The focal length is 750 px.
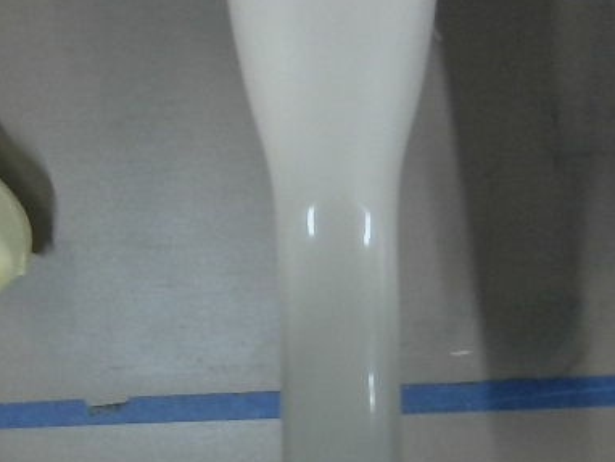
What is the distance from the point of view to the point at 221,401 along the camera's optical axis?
23.6 cm

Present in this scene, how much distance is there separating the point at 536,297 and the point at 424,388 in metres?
0.043

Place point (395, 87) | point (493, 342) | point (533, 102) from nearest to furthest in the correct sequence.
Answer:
point (395, 87), point (533, 102), point (493, 342)

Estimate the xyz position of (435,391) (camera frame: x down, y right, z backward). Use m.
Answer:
(0.048, 0.038, -0.222)

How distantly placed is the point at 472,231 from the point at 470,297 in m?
0.019

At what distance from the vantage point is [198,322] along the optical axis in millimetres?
229

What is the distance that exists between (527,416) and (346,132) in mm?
126

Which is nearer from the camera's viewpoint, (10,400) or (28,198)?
(28,198)

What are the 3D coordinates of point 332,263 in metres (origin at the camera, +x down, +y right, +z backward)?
(0.006, 0.004, -0.134)

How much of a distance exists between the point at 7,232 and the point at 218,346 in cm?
7.1

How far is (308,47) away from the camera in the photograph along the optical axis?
5.14 inches

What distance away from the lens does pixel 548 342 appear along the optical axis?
21.2cm

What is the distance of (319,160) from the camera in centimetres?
13.3

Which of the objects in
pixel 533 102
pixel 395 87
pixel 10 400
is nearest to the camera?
pixel 395 87

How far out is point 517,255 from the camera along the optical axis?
20.6cm

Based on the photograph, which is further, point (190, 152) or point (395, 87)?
point (190, 152)

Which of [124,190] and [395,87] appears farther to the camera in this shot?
[124,190]

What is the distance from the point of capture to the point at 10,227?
0.213 metres

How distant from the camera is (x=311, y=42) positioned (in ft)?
0.428

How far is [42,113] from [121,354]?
0.259ft

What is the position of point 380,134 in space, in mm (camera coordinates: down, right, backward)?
(-17, 13, -135)

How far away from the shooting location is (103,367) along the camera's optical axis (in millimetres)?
240
